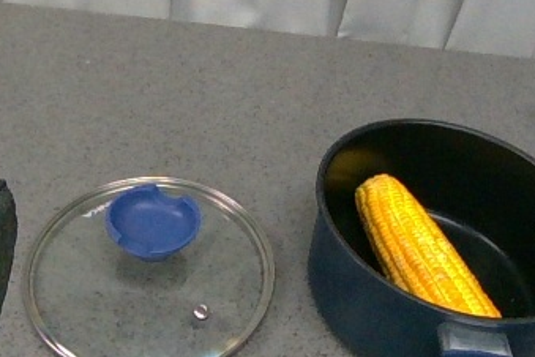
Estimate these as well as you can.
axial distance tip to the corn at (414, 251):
20.4 cm
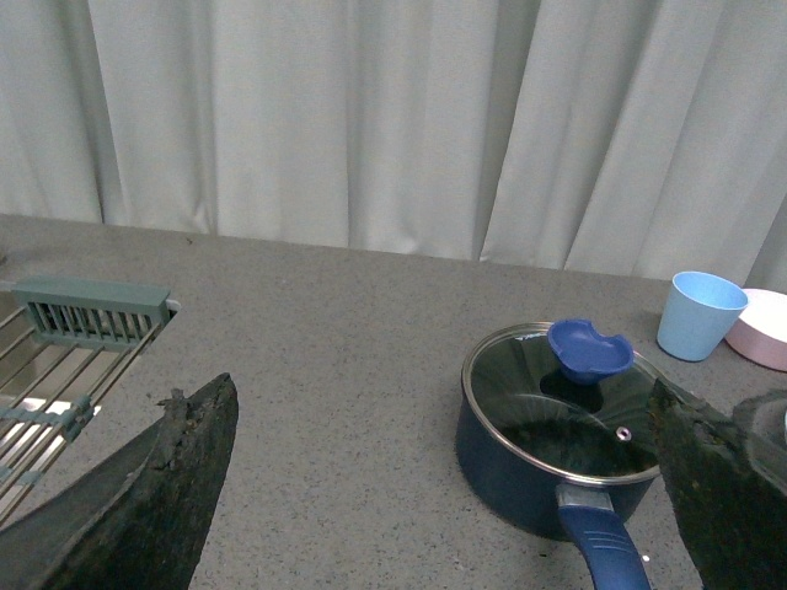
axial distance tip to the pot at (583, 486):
13.3 cm
